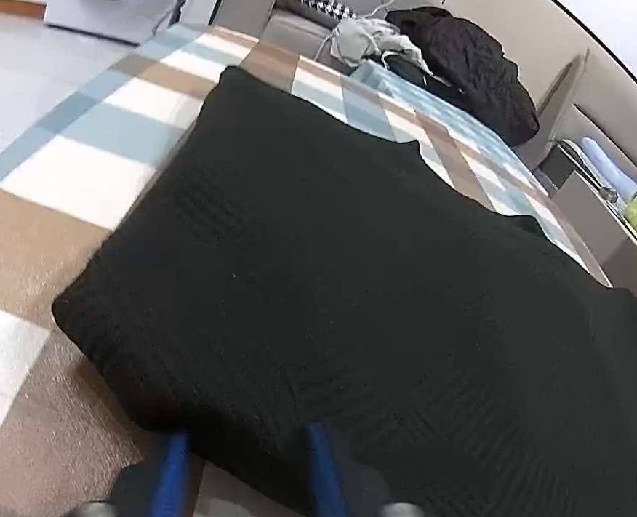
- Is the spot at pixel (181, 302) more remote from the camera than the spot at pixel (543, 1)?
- no
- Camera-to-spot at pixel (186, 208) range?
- 0.6 feet
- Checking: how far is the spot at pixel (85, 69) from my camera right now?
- 4.9 feet
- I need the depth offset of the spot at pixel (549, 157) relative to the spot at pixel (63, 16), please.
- 3.0 feet
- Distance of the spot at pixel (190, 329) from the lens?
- 0.5 feet
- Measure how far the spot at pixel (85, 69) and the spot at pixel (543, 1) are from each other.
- 8.7 feet
